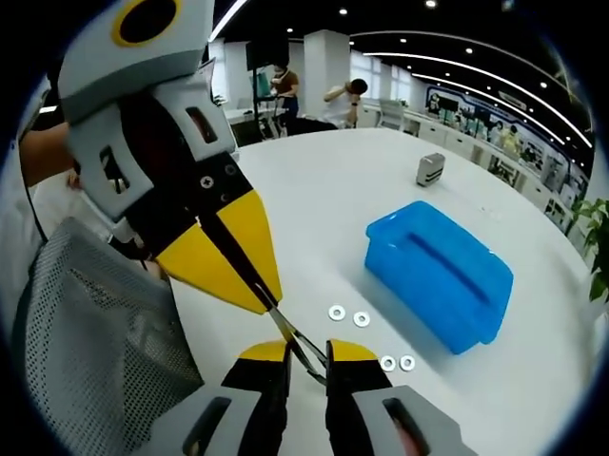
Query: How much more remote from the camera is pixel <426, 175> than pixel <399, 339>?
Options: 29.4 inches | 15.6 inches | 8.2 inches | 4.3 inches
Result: 8.2 inches
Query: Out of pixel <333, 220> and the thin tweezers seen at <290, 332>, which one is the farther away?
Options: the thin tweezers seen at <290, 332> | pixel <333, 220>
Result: pixel <333, 220>
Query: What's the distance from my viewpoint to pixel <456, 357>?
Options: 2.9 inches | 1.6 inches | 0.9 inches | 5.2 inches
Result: 5.2 inches
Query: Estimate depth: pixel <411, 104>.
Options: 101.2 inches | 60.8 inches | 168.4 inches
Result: 168.4 inches
